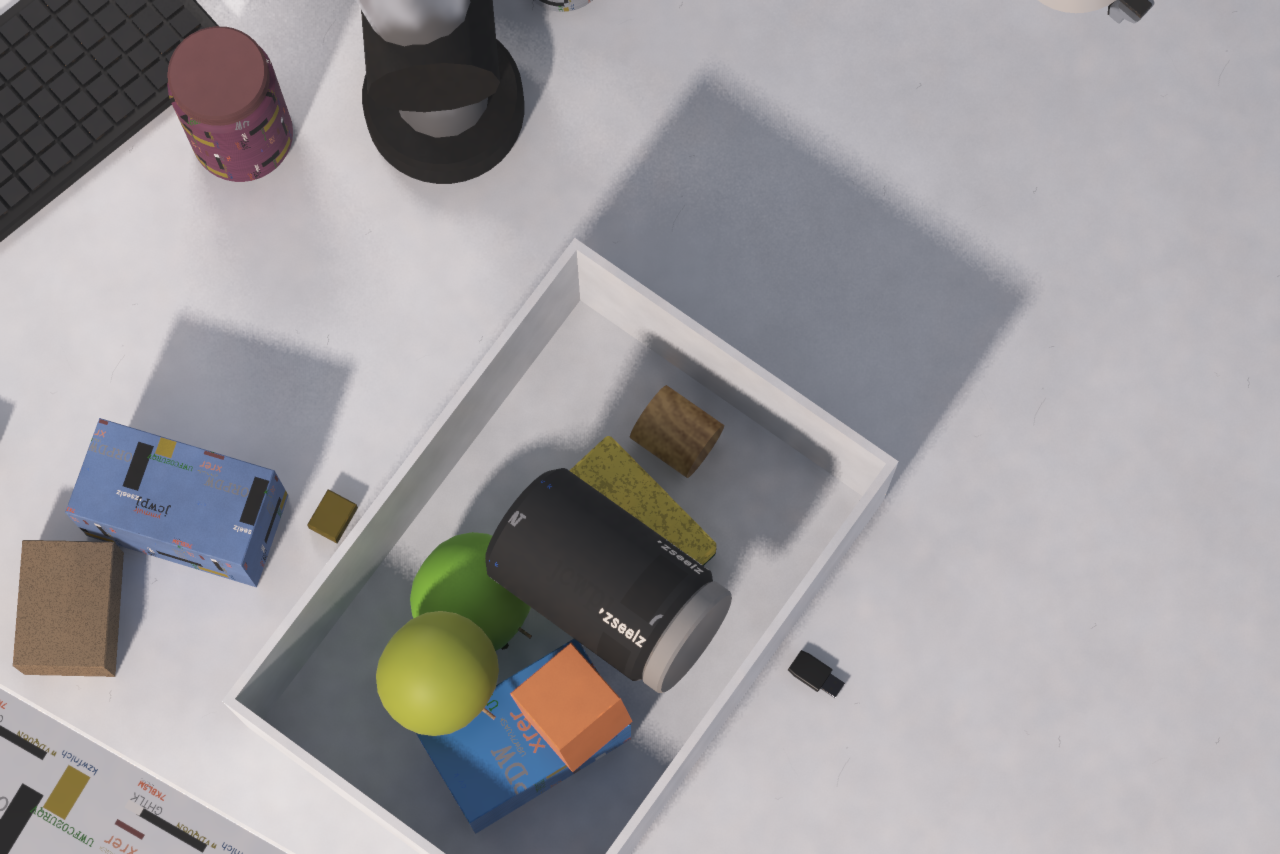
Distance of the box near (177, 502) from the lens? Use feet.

6.1 feet

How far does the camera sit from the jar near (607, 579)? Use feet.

5.7 feet

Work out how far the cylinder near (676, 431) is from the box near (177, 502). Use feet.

1.1 feet

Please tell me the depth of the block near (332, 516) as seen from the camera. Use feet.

6.3 feet

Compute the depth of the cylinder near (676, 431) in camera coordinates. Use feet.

6.2 feet

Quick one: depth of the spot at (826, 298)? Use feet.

6.4 feet

